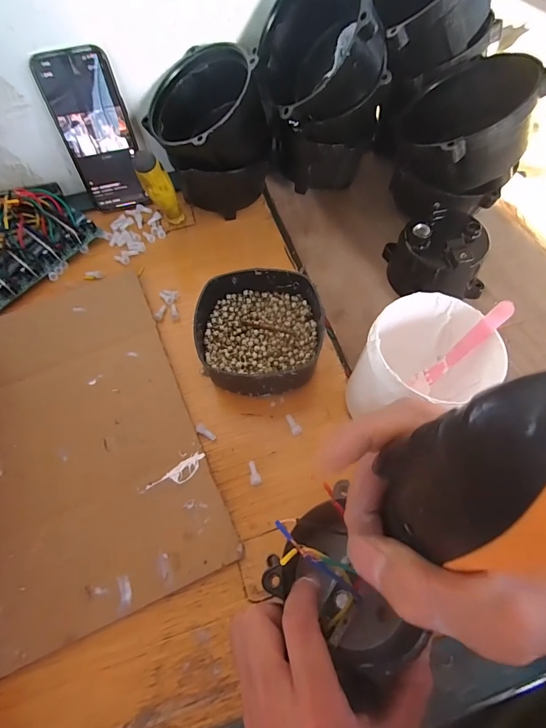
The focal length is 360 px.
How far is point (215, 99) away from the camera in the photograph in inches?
17.64

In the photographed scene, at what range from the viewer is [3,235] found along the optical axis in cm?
44.1

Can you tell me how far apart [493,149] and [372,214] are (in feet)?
0.513

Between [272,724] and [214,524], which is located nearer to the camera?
[272,724]

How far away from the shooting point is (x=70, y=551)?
0.960 ft

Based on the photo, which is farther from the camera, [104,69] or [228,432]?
[104,69]

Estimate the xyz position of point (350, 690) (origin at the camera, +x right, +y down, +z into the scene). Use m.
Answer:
(0.043, 0.183, 0.203)

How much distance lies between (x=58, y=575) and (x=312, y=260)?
40.0 centimetres

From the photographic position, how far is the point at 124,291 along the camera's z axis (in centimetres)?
41.9

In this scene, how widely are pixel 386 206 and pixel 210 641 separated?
505mm

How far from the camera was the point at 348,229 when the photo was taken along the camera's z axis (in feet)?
1.542

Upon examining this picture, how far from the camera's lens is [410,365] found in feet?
1.071

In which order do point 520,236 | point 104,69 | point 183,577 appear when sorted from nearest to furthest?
point 183,577
point 104,69
point 520,236

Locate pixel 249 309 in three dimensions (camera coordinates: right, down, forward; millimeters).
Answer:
(-25, -57, 380)

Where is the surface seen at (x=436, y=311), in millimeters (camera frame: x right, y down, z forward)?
(132, -42, 292)

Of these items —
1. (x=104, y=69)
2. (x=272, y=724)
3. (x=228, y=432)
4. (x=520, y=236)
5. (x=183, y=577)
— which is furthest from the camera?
(x=520, y=236)

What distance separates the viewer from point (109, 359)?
1.228 ft

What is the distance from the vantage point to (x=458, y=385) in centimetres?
31.2

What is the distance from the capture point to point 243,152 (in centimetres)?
41.1

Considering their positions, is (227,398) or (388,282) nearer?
(227,398)

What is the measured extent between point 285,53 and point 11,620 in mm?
599

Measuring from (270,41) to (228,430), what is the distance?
414mm

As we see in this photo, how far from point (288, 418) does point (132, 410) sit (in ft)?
0.491
